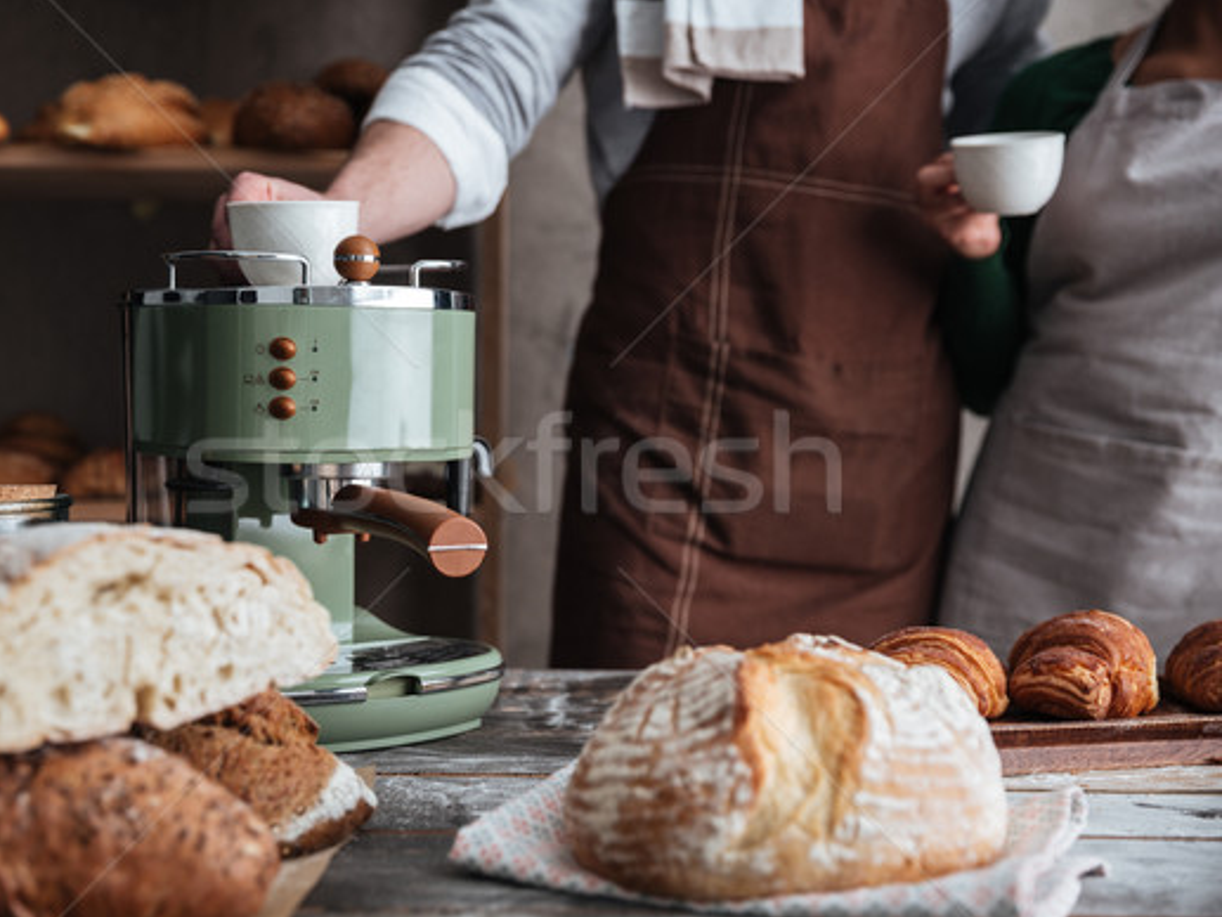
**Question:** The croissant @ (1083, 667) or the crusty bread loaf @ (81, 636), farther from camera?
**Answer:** The croissant

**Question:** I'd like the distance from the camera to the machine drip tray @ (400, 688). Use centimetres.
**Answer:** 135.2 cm

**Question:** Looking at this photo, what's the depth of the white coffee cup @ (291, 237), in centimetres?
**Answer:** 136.2 cm

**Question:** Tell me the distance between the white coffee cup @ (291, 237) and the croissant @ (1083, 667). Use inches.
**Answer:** 22.3 in

